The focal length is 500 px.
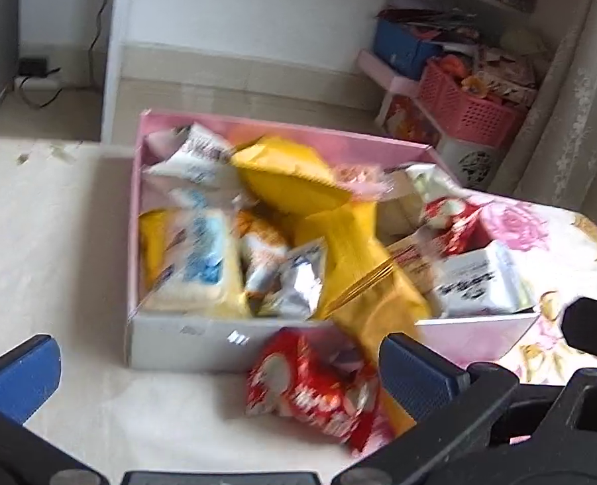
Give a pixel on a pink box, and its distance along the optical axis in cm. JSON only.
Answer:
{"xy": [184, 340], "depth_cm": 22.9}

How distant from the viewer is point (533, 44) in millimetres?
1015

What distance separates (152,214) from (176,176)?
0.097 feet

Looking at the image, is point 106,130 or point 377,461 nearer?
point 377,461

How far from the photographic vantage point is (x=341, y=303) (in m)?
0.244

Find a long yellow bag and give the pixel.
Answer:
(356, 264)

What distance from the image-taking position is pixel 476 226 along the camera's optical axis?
0.358 metres

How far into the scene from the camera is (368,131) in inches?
51.05

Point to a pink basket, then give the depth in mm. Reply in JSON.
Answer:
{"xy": [469, 105], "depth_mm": 963}

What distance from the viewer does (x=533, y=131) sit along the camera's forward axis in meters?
0.931

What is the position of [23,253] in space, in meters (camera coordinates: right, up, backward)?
(-0.167, -0.008, -0.269)

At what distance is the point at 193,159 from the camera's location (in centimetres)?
32.1

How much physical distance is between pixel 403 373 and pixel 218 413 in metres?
0.145

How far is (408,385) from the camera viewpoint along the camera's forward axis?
0.119m

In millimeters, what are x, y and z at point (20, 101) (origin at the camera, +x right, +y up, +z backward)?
(-600, 310, -925)

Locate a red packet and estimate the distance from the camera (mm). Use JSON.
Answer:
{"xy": [310, 389], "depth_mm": 232}

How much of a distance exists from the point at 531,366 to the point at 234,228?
0.240 m

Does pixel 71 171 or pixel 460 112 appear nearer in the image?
pixel 71 171

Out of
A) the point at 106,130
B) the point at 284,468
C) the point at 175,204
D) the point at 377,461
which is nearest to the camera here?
the point at 377,461

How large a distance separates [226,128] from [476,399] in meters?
0.325

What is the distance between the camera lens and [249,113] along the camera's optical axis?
117.9 centimetres
